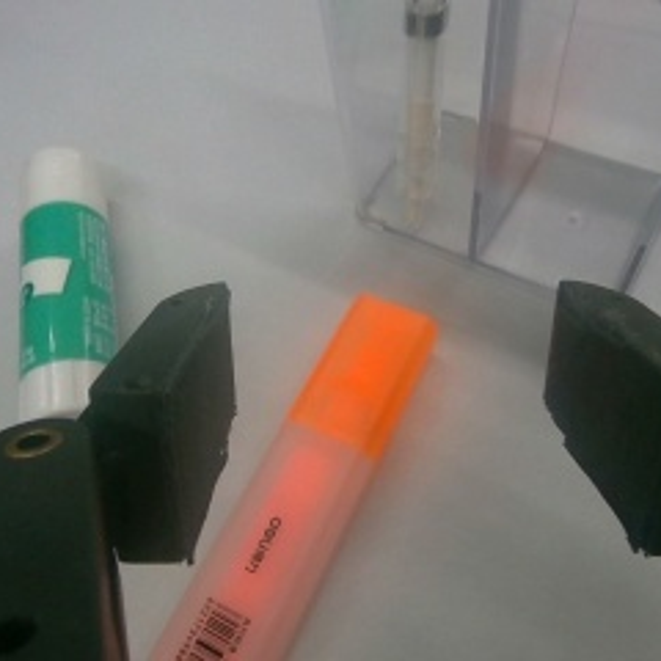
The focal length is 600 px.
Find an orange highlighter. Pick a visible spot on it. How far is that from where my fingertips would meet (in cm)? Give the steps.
Where the fingertips would meet: at (396, 365), depth ≈ 11.2 cm
Orange highlighter: at (318, 469), depth ≈ 13.5 cm
Forward = object depth - fingertip depth = 13.5 - 11.2 = 2.3 cm
Right of the fingertips ≈ -1.6 cm
Down from the fingertips ≈ 2.5 cm
Straight-line distance = √(forward² + right² + down²) = √(2.3² + (-1.6)² + 2.5²) = 3.8 cm
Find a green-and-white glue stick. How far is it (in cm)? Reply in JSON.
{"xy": [61, 276], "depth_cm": 16.2}
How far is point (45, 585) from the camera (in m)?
0.050
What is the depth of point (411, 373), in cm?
14.8
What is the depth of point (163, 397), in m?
0.070
